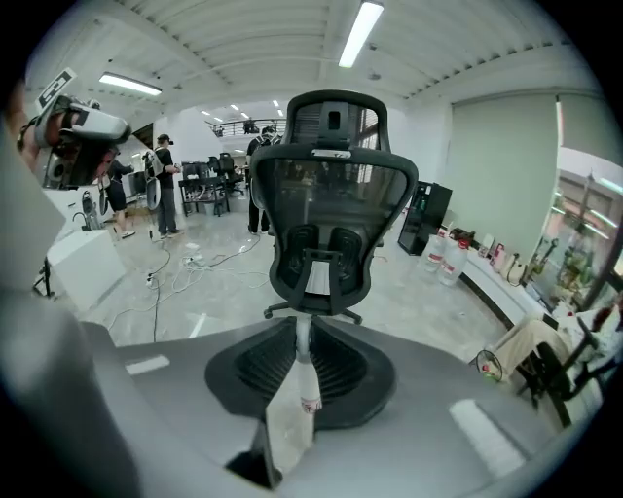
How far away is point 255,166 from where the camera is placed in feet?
1.383

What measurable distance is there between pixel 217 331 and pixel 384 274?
1.667 meters

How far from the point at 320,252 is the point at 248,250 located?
5.051ft

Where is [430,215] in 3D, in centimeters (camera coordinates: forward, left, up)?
(165.6, -166.1, 39.2)

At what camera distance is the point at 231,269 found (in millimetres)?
1441

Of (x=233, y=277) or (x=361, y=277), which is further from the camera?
(x=233, y=277)

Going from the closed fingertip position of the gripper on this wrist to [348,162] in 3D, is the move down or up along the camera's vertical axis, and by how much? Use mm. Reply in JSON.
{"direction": "up", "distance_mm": 265}

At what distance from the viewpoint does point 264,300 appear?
3.763ft

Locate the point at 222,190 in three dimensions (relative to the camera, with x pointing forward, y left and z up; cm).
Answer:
(316.0, 211.3, 131.4)

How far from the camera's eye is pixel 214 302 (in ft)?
3.427

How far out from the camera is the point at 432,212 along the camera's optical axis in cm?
163.6

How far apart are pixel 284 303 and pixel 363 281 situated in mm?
613

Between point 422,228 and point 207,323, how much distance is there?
2615mm

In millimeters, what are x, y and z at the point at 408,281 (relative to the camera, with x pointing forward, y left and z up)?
(1451, -1120, -426)

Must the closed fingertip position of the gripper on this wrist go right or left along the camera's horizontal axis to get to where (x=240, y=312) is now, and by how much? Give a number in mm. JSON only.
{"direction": "left", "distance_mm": 516}

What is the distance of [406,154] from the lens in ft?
8.405

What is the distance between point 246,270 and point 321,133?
1.450 m

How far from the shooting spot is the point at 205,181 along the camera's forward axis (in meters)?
2.562

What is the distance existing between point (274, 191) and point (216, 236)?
2075mm

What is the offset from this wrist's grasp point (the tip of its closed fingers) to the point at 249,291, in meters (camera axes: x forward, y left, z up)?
(1.104, 0.518, -0.365)

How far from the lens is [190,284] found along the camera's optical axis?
116.3 cm

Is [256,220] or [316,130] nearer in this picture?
[316,130]

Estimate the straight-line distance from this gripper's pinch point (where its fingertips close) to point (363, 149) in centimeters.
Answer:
39.3

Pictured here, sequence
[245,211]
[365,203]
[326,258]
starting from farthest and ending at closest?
[245,211], [326,258], [365,203]

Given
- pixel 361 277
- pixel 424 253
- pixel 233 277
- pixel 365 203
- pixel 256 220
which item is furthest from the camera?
pixel 256 220

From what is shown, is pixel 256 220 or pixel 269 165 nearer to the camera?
pixel 269 165

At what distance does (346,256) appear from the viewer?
59.9cm
